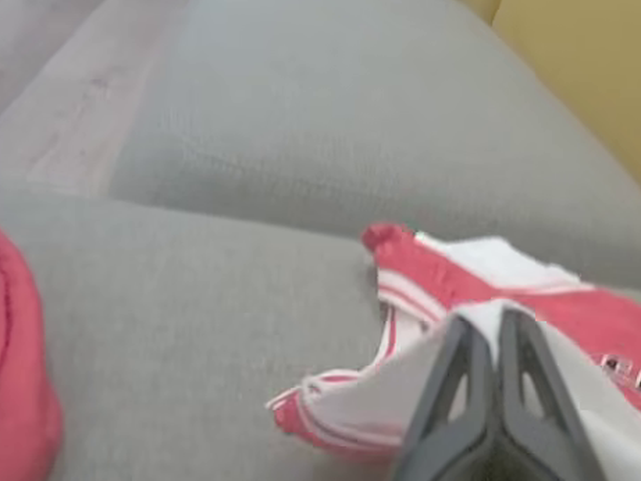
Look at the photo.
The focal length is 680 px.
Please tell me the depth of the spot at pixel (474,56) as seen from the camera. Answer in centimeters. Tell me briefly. Maybe 101.1 cm.
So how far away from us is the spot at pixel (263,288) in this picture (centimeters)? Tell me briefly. 35.4 cm.
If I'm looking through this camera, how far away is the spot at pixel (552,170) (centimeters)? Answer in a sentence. It's 67.4 cm away.
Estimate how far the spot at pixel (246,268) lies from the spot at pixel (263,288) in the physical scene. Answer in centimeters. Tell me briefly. 1.8 cm
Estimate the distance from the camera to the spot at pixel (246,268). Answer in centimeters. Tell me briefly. 36.7 cm or so.
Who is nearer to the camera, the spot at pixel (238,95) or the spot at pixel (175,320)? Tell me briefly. Looks like the spot at pixel (175,320).
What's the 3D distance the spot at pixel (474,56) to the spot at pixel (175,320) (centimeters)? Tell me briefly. Close to 81.6 cm.
